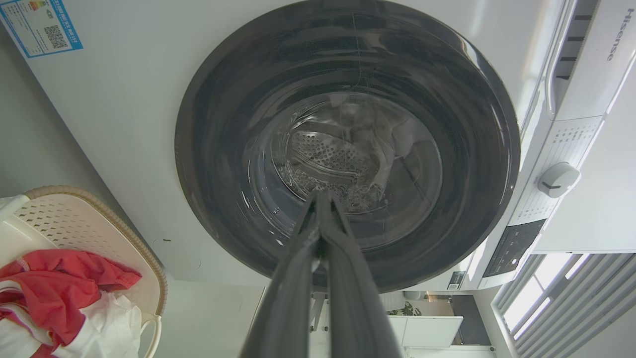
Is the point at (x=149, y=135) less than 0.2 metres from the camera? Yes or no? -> no
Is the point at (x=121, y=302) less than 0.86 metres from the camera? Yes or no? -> yes
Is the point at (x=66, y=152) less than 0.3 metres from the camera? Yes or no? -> no
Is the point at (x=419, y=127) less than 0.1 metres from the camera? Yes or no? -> no
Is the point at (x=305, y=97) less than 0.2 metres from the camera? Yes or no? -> no
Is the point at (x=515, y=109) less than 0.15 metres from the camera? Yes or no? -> no
